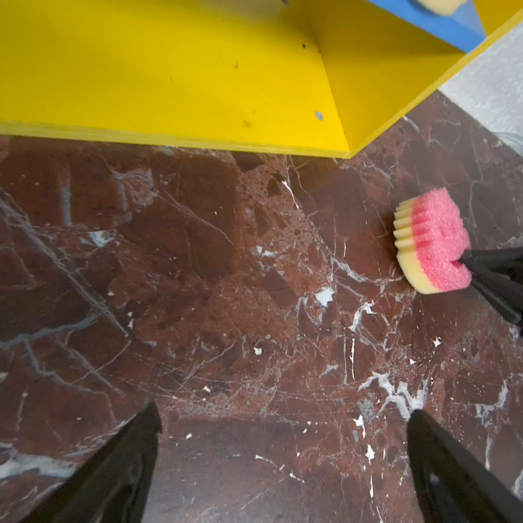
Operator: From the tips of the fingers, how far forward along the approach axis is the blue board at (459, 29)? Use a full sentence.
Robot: Along where the gripper points, the separation between its tips and the blue board at (459, 29) is 16.3 cm.
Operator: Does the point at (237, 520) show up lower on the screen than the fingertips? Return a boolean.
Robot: True.
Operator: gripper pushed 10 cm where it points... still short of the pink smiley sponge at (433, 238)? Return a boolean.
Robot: True
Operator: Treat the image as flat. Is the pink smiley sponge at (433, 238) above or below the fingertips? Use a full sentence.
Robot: The pink smiley sponge at (433, 238) appears above the fingertips in the image.
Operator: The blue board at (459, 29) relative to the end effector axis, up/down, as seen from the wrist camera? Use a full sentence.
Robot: According to the wrist camera, the blue board at (459, 29) sits relative to the claw's center line at 12.7 cm up.
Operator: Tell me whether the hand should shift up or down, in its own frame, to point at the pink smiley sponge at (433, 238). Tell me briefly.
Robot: It's down.
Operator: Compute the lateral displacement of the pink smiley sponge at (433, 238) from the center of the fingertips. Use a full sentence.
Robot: For the fingers to line up with the pink smiley sponge at (433, 238), the hand should shift 15.7 cm to the right.
